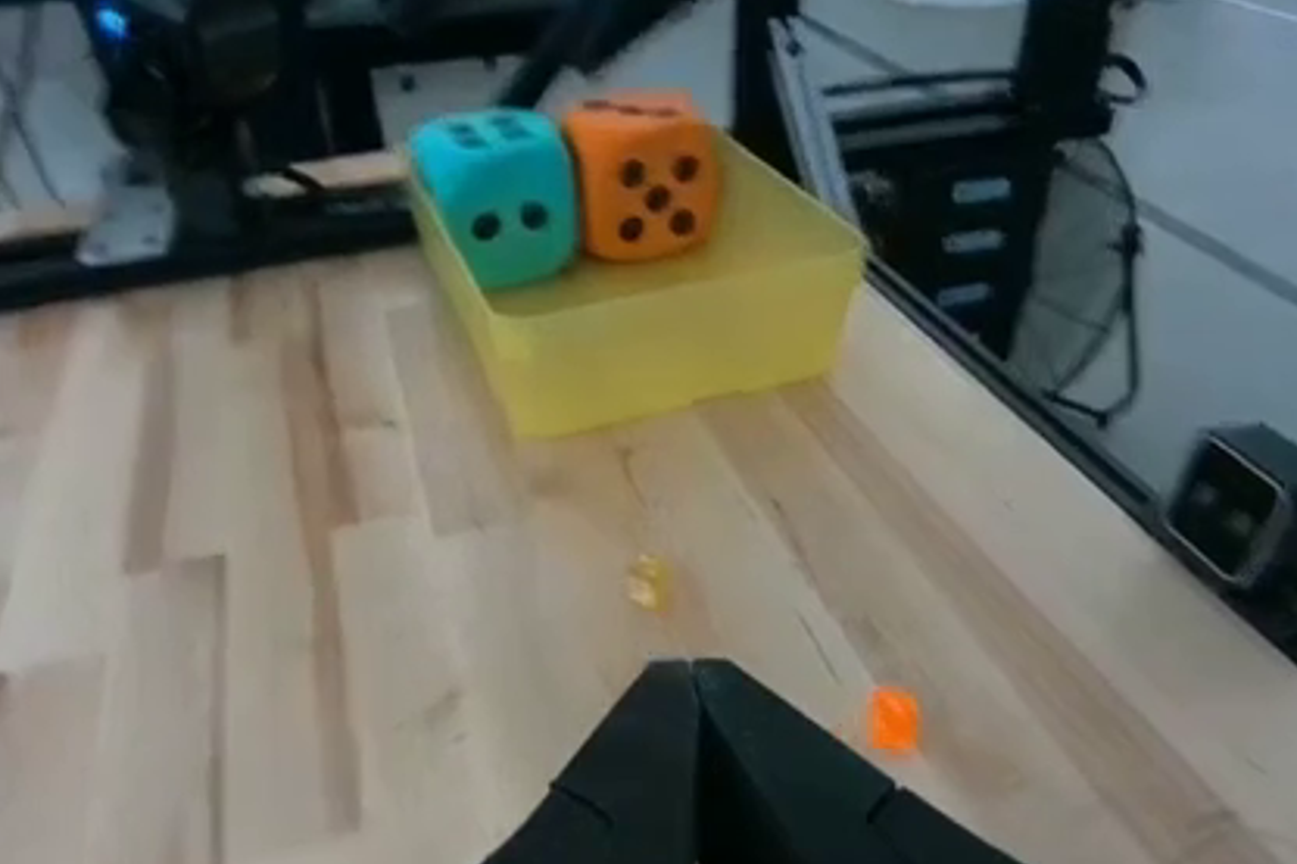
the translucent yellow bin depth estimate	17.9 in.
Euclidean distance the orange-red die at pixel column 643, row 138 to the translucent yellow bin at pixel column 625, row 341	7.0 in.
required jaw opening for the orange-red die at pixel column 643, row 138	3.3 in.
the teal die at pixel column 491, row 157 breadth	3.1 in.
